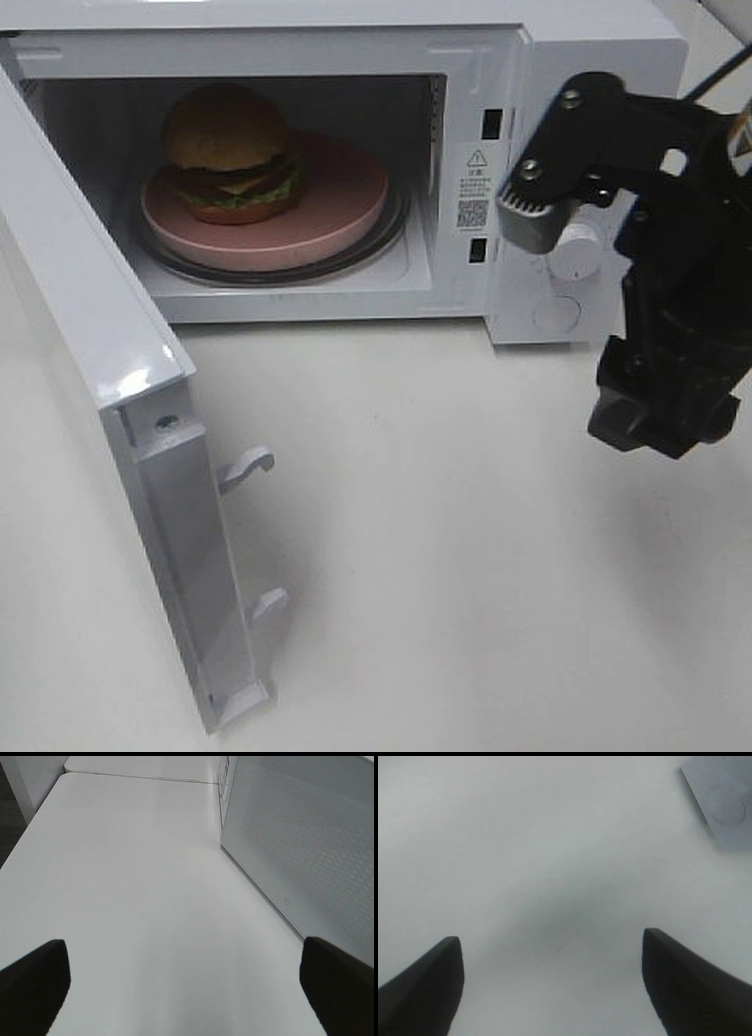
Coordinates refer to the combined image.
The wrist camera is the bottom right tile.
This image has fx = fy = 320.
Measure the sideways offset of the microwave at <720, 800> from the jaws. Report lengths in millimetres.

Probably 131 millimetres right.

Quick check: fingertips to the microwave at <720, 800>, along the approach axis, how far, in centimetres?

I'd say 15.3 centimetres.

